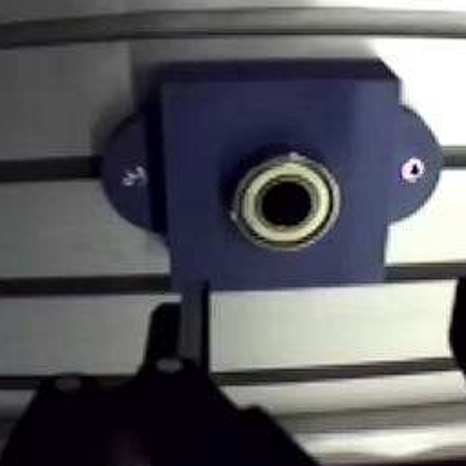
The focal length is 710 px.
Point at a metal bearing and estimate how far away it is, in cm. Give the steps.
Position in the image: (285, 194)
Opposite edges: (250, 239), (322, 167)
Size in pixels = √((322 − 250)² + (239 − 167)²) = 102 px
Actual size ≈ 3.2 cm
Depth = focal length × actual size ÷ size in pixels = 710 × 3.2 ÷ 102 = 22.3 cm
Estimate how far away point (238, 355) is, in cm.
28.8
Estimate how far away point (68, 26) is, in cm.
22.7
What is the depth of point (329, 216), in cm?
22.4
